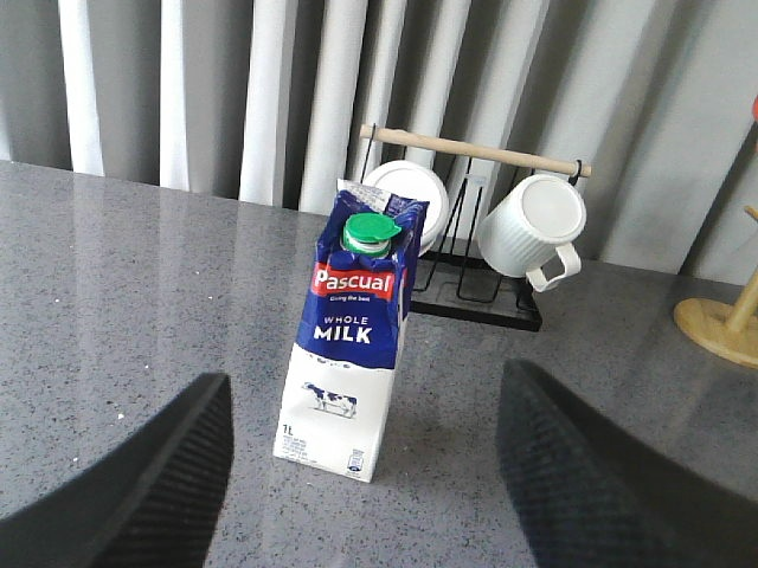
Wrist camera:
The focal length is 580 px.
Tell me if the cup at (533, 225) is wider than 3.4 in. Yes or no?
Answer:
yes
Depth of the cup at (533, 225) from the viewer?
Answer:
22.3 in
